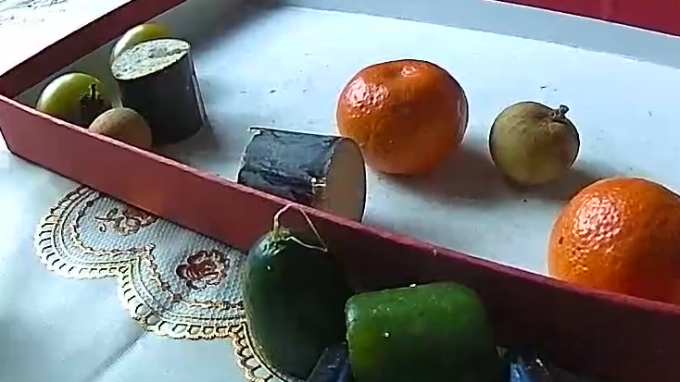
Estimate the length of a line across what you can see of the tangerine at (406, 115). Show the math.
True span ≈ 4.2 cm
Edges: (363, 68), (445, 158)
Span in pixels = √((445 - 363)² + (158 - 68)²) = 122 px
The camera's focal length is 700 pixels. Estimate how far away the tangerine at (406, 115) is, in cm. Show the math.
Distance from the camera = focal length · true span / span in pixels = 700 · 4.2 / 122 = 24.1 cm
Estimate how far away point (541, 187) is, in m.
0.234
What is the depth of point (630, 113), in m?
0.270
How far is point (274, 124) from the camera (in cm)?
27.3
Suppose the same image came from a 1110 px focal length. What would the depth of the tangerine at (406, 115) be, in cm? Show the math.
Distance from the camera = focal length · true span / span in pixels = 1110 · 4.2 / 122 = 38.2 cm
